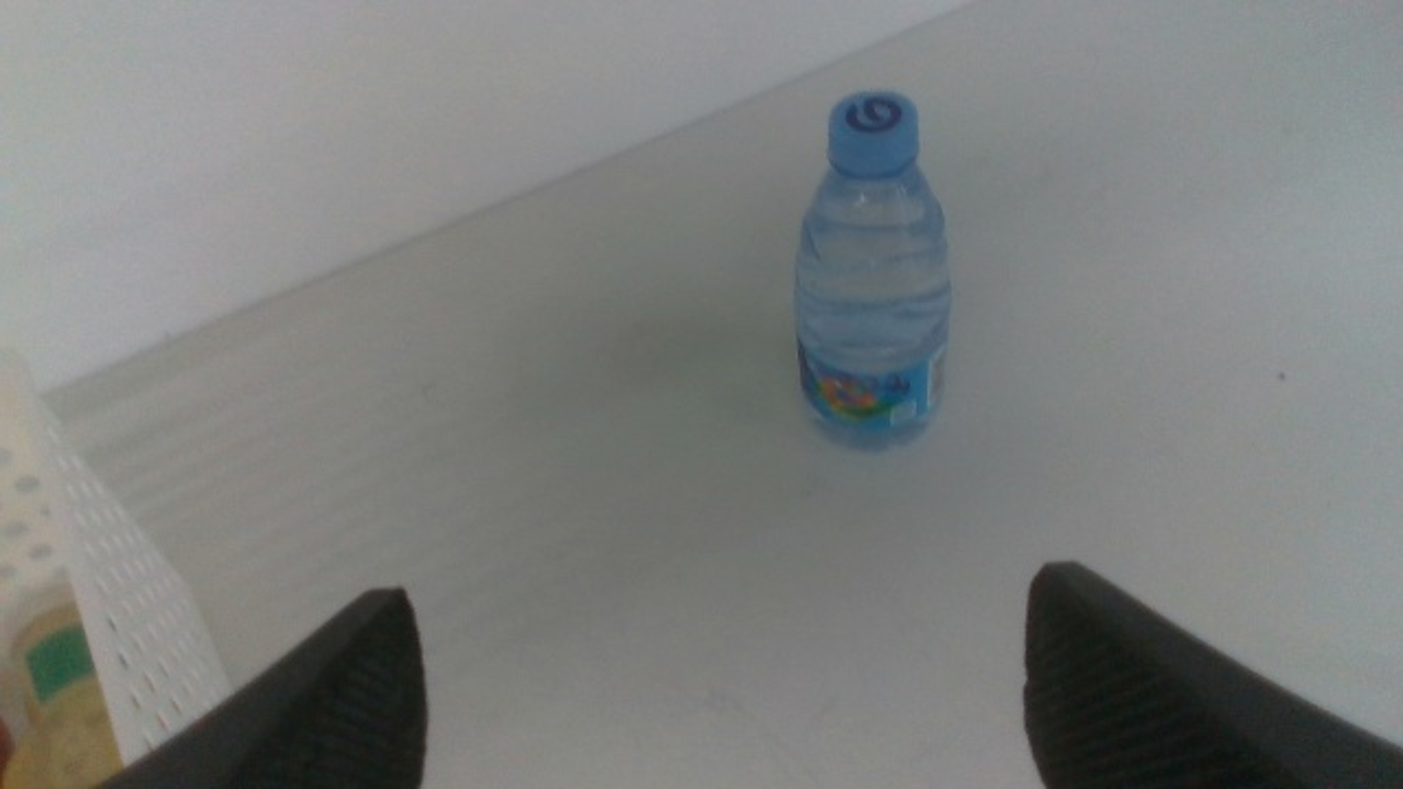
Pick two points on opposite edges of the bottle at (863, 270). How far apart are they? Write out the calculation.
Physical size: about 6.0 cm
Edges: (796, 270), (948, 270)
Apparent size = 948 - 796 = 152 px
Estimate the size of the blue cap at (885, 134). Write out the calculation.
Physical size: about 3.1 cm
Edges: (829, 134), (917, 134)
Apparent size = 917 - 829 = 88 px
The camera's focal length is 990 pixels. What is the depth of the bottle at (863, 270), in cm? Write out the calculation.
Depth = focal length * physical size / apparent size = 990 * 6.0 / 152 = 39.1 cm
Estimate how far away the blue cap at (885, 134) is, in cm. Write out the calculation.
Depth = focal length * physical size / apparent size = 990 * 3.1 / 88 = 34.9 cm
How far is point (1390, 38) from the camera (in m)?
0.616
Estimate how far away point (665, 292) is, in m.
0.545
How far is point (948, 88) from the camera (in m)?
0.634
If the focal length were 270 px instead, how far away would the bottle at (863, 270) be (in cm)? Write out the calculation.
Depth = focal length * physical size / apparent size = 270 * 6.0 / 152 = 10.7 cm
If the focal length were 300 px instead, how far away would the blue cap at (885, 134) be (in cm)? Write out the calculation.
Depth = focal length * physical size / apparent size = 300 * 3.1 / 88 = 10.6 cm
